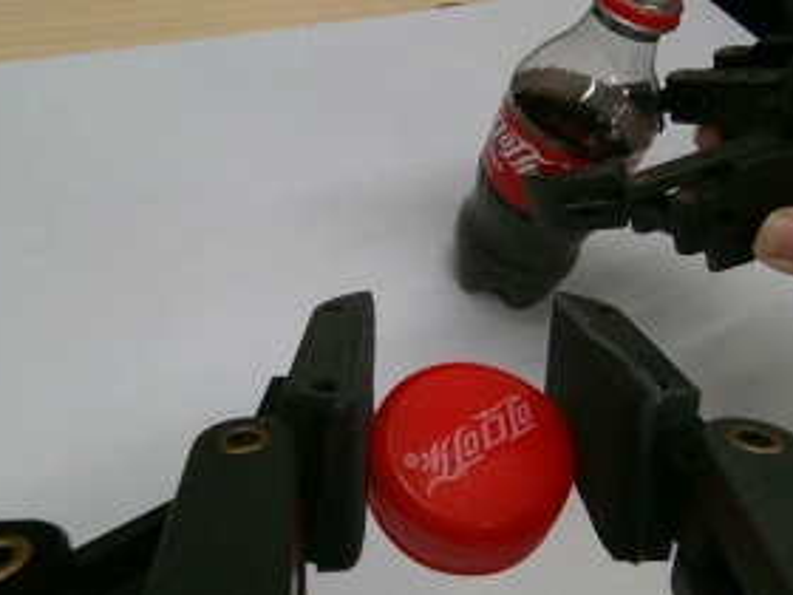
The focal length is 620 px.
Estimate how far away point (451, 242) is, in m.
0.326
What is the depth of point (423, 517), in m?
0.086
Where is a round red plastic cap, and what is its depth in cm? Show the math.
Pixel: (471, 449)
Endpoints: (471, 366), (471, 573)
Span in the image = 573 - 366 = 207 px
Actual span ≈ 3.1 cm
Depth = focal length * actual span / span in the image = 620 * 3.1 / 207 = 9.3 cm
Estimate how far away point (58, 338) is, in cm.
24.8
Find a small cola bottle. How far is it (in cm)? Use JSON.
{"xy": [579, 120], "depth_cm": 23.3}
